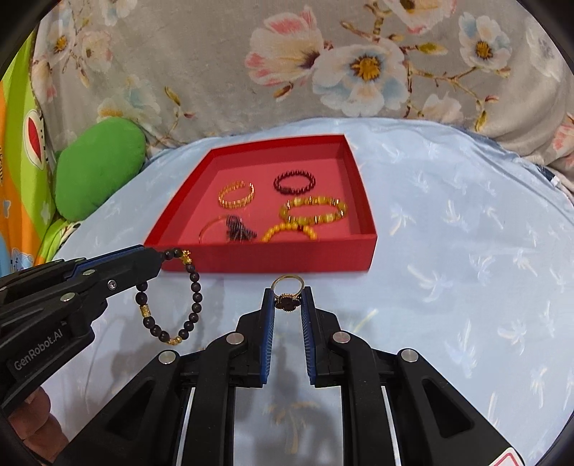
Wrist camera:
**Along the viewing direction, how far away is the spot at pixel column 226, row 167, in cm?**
approximately 39.1cm

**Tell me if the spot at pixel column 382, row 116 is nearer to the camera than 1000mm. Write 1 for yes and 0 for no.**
1

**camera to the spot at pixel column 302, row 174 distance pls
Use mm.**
approximately 338mm

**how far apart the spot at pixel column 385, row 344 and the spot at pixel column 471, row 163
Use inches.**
approximately 15.1in

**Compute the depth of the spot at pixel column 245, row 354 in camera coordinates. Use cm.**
approximately 7.3cm

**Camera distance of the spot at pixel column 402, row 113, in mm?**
approximately 426mm

